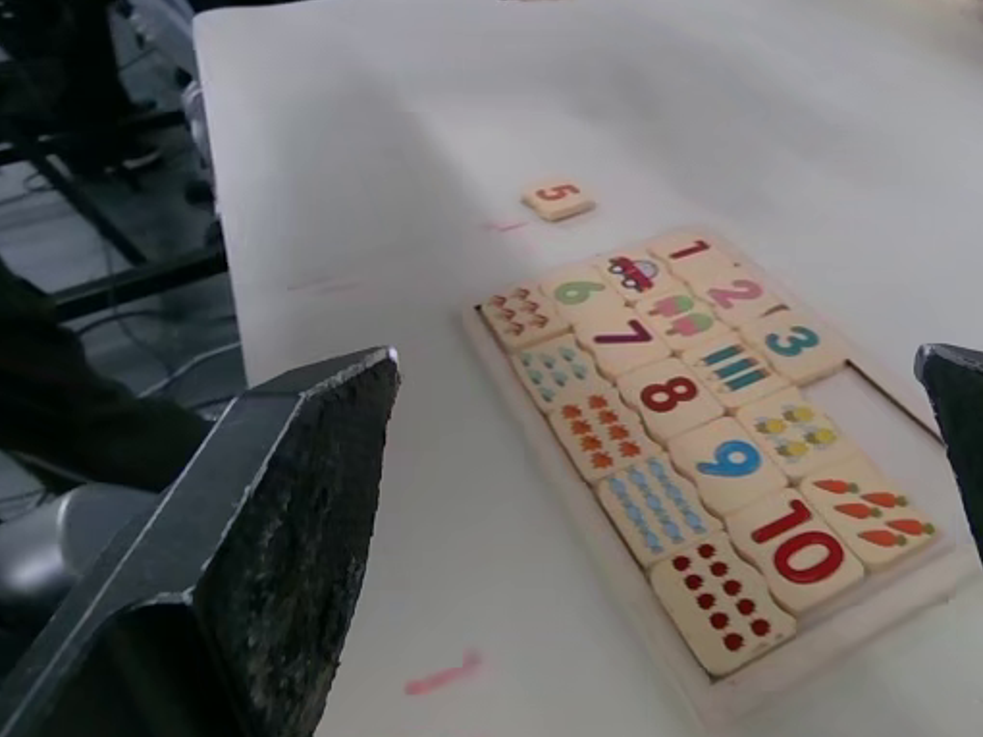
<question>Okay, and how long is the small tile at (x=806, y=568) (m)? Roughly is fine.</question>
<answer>0.04</answer>
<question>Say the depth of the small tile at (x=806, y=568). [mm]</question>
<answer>215</answer>
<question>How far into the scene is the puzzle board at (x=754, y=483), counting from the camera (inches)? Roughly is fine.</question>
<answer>9</answer>
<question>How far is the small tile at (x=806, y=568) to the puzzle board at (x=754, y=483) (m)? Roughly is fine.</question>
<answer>0.03</answer>
